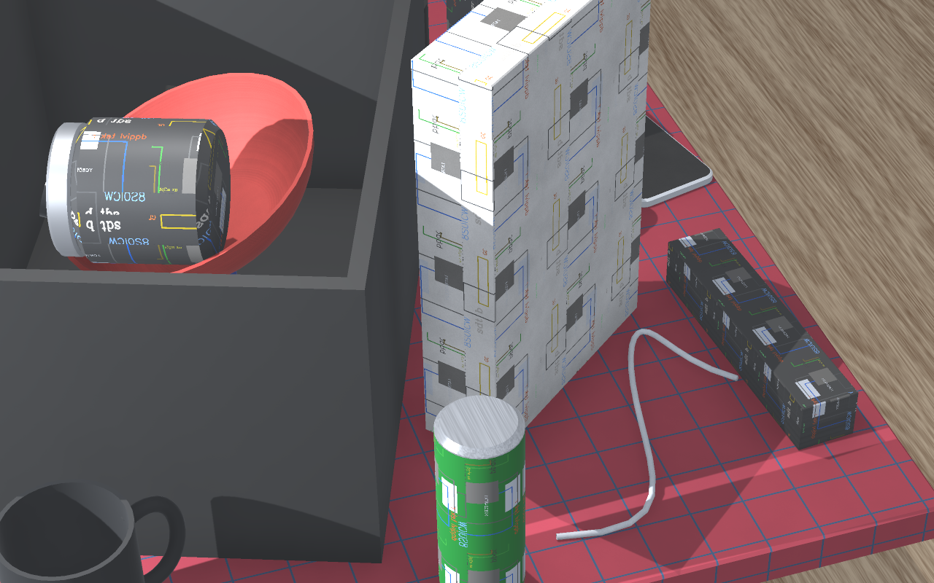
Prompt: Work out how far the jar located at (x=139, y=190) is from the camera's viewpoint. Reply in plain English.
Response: I'd say 1.23 m.

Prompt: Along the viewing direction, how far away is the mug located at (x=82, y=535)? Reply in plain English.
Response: Close to 1.24 m.

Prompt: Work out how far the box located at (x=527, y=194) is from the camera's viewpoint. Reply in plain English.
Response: Close to 1.27 m.

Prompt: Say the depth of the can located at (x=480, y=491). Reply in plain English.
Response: Depth: 1.20 m.

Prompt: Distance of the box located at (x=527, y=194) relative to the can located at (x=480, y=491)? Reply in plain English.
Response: Around 0.19 m, point to point.

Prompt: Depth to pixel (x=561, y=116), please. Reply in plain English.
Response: Looks like 1.27 m.

